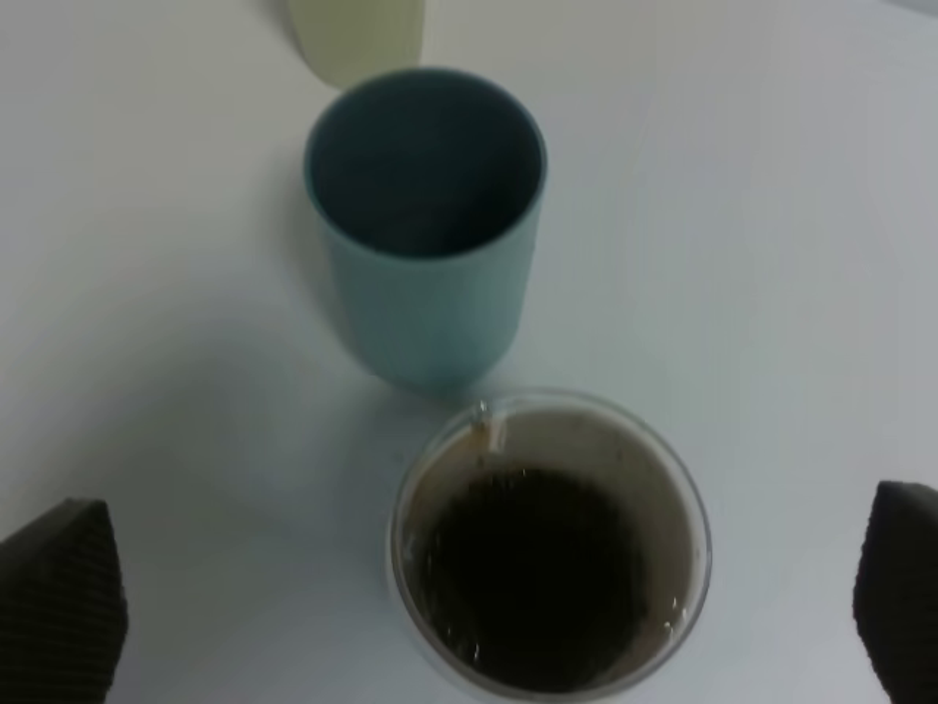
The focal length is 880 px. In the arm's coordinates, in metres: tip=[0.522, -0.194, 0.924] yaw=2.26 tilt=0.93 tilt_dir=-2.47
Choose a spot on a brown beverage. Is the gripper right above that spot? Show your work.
Brown beverage: pixel (535, 571)
Going straight down, the gripper lands: below the picture
Error right in the picture ≈ 0.018 m
Error up in the picture ≈ 0.041 m
Picture right, in the arm's axes = (cos(yaw), sin(yaw)) = (cos(2.26), sin(2.26)) = (-0.636, 0.772)
Picture up, in the arm's axes = (-sin(yaw), cos(yaw)) = (-0.772, -0.636)
Move = error right × picture right + error up × picture up = 0.018 × (-0.636, 0.772) + 0.041 × (-0.772, -0.636) = (-0.043, -0.012) m
Target = tip + move = (0.522, -0.194) + (-0.043, -0.012) = (0.479, -0.206) m
Length of the move = √((-0.043)² + (-0.012)²) = 0.045 m
Lined up (within 0.02 m)? 0.045 ≥ 0.02, so no
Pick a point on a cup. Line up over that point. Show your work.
Cup: pixel (551, 543)
Going straight down, the gripper lands: below the picture
Error right in the picture ≈ 0.024 m
Error up in the picture ≈ 0.049 m
Picture right, in the arm's axes = (cos(yaw), sin(yaw)) = (cos(2.26), sin(2.26)) = (-0.636, 0.772)
Picture up, in the arm's axes = (-sin(yaw), cos(yaw)) = (-0.772, -0.636)
Move = error right × picture right + error up × picture up = 0.024 × (-0.636, 0.772) + 0.049 × (-0.772, -0.636) = (-0.053, -0.013) m
Target = tip + move = (0.522, -0.194) + (-0.053, -0.013) = (0.469, -0.207) m
Length of the move = √((-0.053)² + (-0.013)²) = 0.055 m
Lined up to begin with (within 0.02 m)? 0.055 ≥ 0.02, so no
